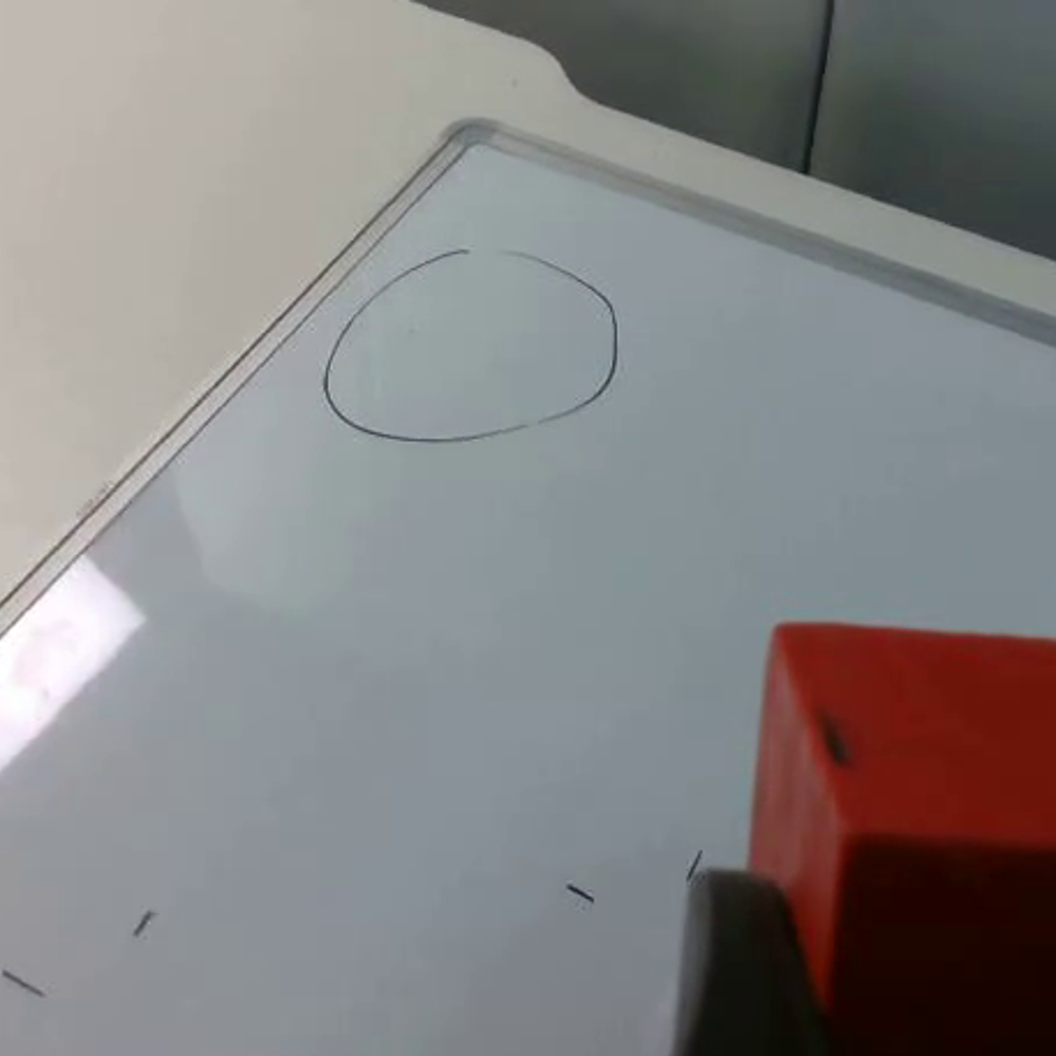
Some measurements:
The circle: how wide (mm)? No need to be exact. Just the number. 130
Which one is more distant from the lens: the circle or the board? circle
